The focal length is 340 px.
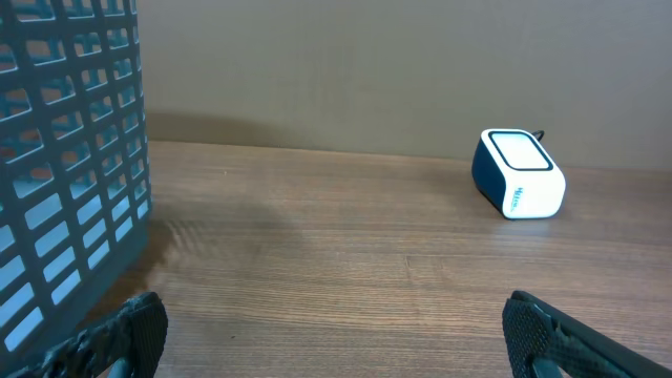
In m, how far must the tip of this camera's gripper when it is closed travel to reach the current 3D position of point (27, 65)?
0.223

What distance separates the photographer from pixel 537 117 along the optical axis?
0.593 metres

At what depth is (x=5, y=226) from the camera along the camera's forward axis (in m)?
0.200

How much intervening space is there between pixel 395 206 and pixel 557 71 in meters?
0.361

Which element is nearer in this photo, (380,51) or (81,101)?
(81,101)

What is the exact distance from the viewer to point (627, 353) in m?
0.062

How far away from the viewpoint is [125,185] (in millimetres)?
305

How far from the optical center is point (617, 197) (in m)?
0.540

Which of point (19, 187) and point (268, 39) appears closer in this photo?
point (19, 187)

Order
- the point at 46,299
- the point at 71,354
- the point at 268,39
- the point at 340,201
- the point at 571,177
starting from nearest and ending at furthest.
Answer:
1. the point at 71,354
2. the point at 46,299
3. the point at 340,201
4. the point at 268,39
5. the point at 571,177

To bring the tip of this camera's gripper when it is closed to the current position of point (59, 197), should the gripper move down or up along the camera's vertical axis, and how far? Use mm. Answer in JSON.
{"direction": "up", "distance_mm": 28}

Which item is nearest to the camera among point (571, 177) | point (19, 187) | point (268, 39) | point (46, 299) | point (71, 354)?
point (71, 354)

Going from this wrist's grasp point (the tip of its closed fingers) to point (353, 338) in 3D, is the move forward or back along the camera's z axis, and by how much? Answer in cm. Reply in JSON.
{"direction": "forward", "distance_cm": 19.1}

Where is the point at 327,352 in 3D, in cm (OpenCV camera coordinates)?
(-0.8, 13.1, 27.4)

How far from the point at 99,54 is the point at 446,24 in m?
0.466

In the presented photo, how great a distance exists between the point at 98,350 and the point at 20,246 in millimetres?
196

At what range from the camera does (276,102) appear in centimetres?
59.1

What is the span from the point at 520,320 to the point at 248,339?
0.797 ft

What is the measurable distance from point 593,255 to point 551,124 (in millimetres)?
284

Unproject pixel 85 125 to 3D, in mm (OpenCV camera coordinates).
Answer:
(-180, -46, 241)

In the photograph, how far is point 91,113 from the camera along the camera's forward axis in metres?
0.250

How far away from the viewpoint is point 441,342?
28.7 centimetres

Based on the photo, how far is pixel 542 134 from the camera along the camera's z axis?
60.6 cm

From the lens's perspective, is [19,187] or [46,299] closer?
[19,187]

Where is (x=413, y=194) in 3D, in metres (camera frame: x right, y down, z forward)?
(0.112, 0.007, 0.507)

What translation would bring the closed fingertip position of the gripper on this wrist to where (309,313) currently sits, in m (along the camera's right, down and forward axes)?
(-0.025, 0.077, 0.211)

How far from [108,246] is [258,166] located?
0.936 ft
